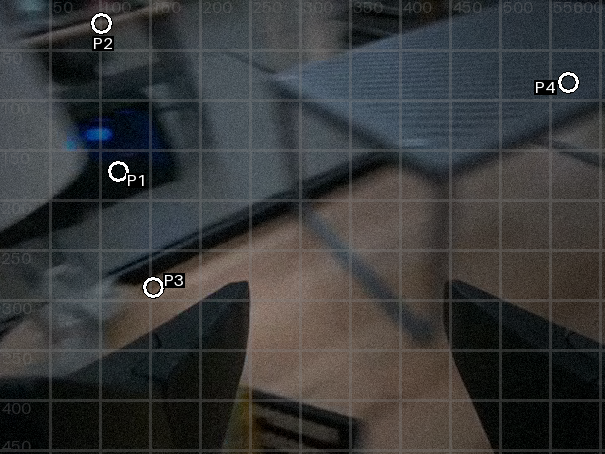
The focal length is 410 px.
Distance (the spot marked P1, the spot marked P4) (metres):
2.38
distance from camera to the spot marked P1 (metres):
2.30
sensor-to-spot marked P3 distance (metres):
0.40
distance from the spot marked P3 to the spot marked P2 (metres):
2.68
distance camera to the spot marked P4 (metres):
0.26
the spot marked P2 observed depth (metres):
2.49
